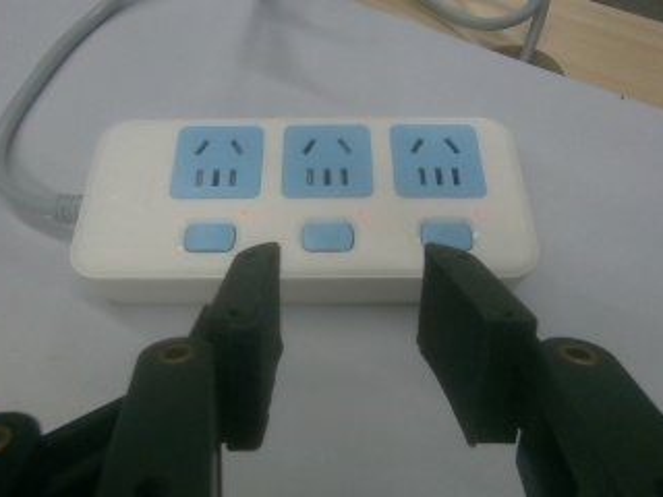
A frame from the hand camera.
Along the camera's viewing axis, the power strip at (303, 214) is 16.2 centimetres out.
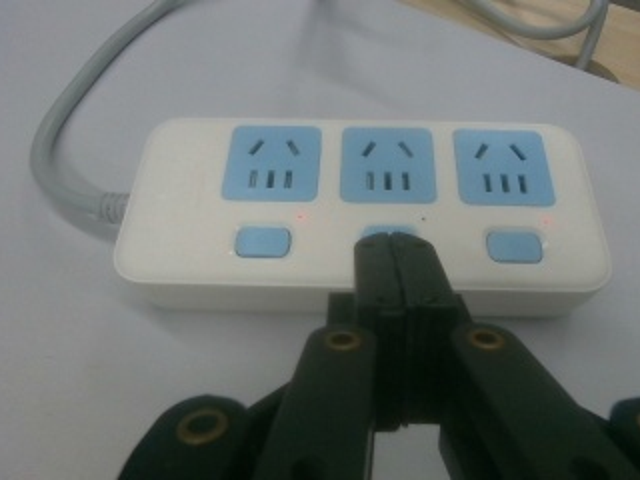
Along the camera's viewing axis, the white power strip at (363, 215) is 14.9 centimetres out.
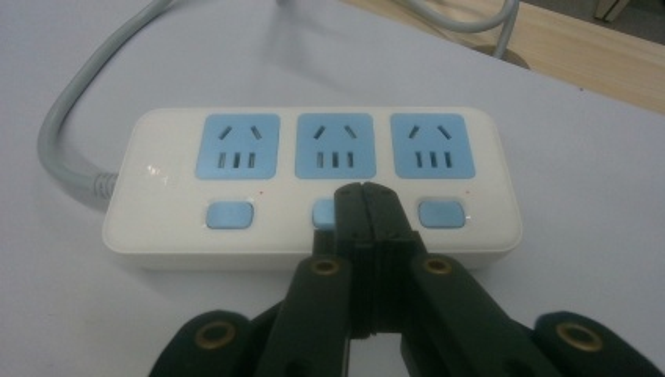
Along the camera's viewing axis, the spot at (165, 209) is 13.5 centimetres out.
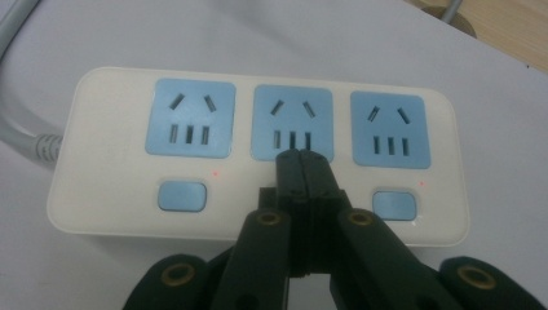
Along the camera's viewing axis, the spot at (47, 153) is 11.8 centimetres out.
